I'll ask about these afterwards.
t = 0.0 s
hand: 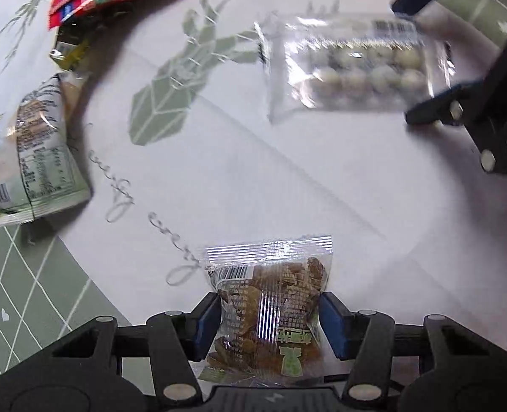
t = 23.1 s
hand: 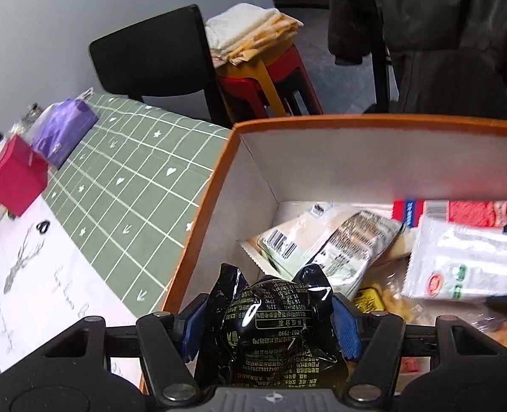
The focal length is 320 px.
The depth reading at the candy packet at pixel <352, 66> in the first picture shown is 162mm.
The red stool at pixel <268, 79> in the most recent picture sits 908mm from the camera.
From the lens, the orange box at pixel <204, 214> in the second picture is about 210mm away.
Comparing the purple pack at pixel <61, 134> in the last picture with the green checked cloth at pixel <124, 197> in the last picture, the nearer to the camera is the green checked cloth.
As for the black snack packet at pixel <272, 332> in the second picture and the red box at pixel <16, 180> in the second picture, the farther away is the red box.
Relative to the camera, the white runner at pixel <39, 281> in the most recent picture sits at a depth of 419mm.
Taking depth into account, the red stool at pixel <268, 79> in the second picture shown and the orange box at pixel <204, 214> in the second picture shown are 804mm apart.
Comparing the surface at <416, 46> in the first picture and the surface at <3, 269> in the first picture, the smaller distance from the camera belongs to the surface at <416, 46> in the first picture.
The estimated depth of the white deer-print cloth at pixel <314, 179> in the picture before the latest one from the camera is 162mm.
